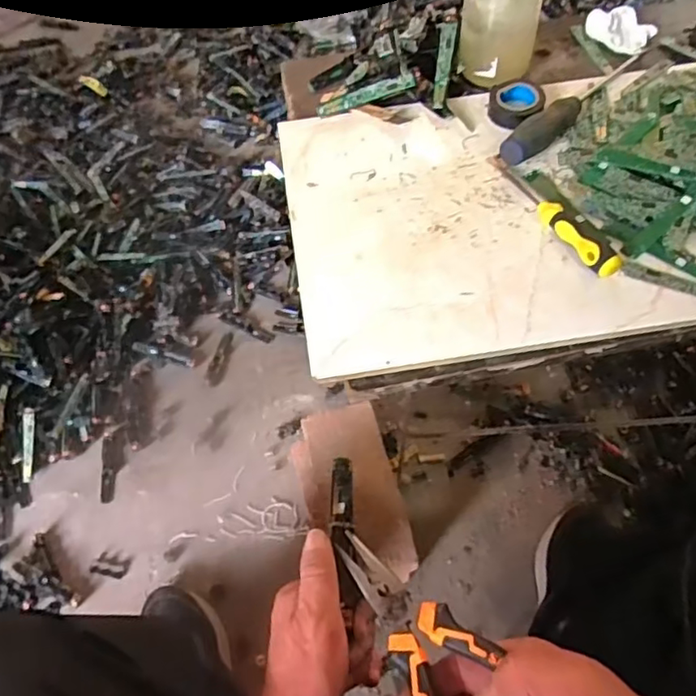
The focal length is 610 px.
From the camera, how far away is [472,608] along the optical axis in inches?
30.12

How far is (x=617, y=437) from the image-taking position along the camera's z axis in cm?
84.5

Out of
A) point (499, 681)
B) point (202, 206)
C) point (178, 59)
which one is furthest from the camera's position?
point (178, 59)

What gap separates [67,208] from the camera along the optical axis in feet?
3.482

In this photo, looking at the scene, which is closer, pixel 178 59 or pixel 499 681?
pixel 499 681

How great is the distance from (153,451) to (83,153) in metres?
0.613

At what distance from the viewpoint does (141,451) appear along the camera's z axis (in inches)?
34.84

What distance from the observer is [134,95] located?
121.8 cm

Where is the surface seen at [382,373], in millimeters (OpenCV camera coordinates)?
(26, 19, 454)

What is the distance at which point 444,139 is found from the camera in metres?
0.562

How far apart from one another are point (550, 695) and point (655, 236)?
35.3 cm

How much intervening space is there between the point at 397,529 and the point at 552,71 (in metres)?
0.530

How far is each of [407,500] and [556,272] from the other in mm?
456

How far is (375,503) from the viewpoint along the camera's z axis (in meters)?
0.745

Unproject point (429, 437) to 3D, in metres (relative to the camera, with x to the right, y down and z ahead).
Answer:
(0.117, 0.129, 0.879)

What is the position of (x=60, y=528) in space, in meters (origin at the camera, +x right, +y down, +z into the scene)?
(-0.390, 0.245, 0.829)

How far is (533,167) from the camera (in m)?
0.544

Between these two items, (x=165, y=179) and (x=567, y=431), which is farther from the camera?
(x=165, y=179)

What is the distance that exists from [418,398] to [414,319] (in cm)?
45.2

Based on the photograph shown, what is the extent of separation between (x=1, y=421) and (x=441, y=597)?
0.661 meters

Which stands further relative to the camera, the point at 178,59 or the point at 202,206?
the point at 178,59

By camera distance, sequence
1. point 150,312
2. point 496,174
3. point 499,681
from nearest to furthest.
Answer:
1. point 499,681
2. point 496,174
3. point 150,312

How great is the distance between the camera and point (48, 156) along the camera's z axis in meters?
1.135
